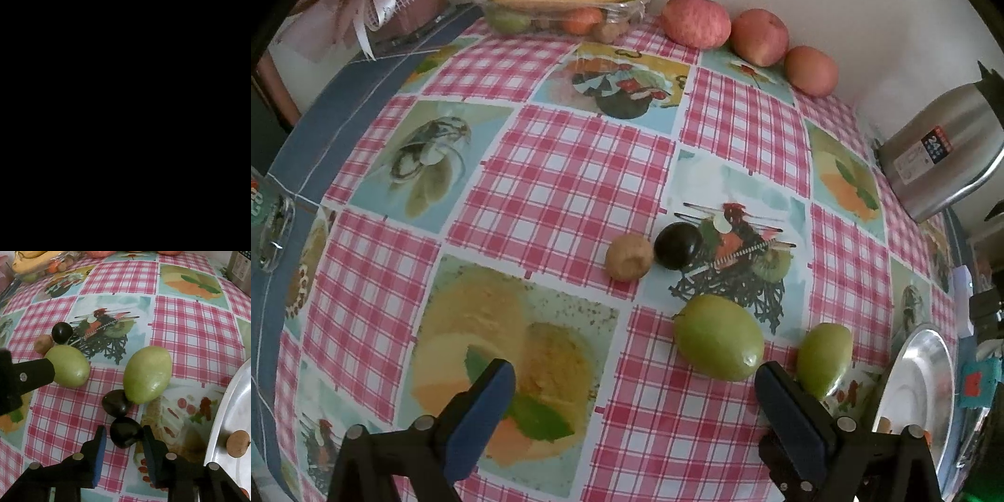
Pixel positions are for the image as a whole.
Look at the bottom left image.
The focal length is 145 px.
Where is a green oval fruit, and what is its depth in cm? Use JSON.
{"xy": [147, 374], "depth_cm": 10.8}
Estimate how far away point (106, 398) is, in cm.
12.5
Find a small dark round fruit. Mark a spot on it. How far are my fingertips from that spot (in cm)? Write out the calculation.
Where the fingertips would meet: at (123, 432), depth ≈ 12.9 cm
Small dark round fruit: at (126, 432), depth ≈ 11.4 cm
Forward = object depth - fingertip depth = 11.4 - 12.9 = -1.5 cm
Right of the fingertips ≈ 0.2 cm
Down from the fingertips ≈ -0.4 cm
Straight-line distance = √(forward² + right² + down²) = √((-1.5)² + 0.2² + (-0.4)²) = 1.6 cm
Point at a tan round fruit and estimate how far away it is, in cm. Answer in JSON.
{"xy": [237, 443], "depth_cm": 9.5}
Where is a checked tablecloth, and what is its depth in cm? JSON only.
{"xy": [193, 336], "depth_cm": 14.6}
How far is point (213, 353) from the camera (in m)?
0.138
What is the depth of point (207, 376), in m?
0.134
